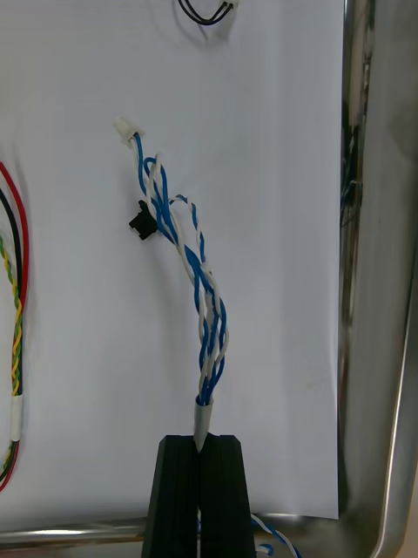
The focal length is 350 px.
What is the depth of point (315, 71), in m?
0.120
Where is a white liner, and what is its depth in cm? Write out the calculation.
Pixel: (78, 262)
Endpoints: (30, 265), (338, 265)
Size in pixels = 338 − 30 = 308 px
Actual size ≈ 12.4 cm
Depth = focal length × actual size / size in pixels = 350 × 12.4 / 308 = 14.1 cm
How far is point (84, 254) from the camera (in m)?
0.137
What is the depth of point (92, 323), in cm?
14.5
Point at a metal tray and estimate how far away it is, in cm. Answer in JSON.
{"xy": [383, 279], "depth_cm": 12.4}
